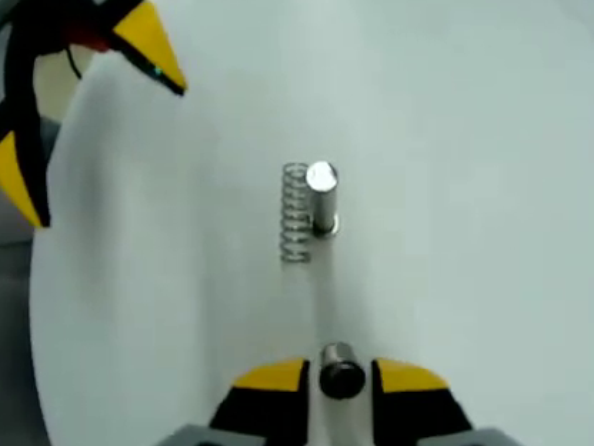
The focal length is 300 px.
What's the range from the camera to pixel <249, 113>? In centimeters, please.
18.9 cm
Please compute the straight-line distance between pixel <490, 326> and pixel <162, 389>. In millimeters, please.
191 mm
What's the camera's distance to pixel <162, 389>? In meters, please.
0.142 m
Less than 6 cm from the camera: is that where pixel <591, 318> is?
no
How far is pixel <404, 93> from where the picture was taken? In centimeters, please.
18.5 cm
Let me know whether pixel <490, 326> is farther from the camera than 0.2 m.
no
